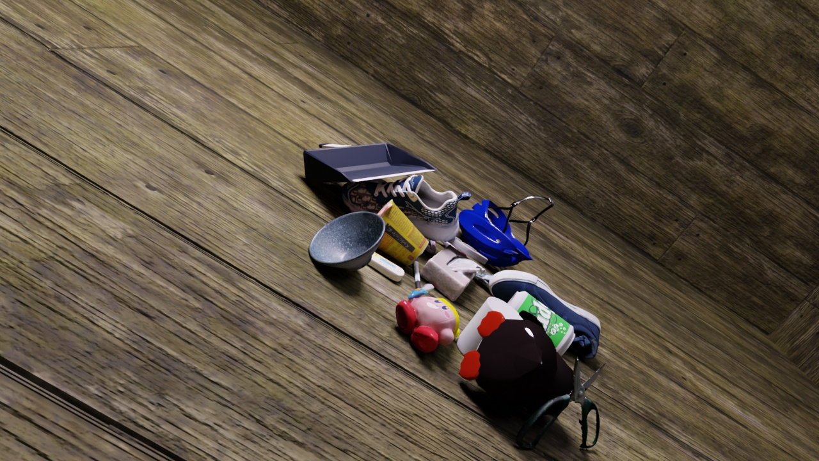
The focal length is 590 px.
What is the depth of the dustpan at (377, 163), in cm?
130.3
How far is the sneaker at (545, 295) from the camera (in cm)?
126.4
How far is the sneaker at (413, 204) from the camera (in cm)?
125.0
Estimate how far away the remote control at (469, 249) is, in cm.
134.8
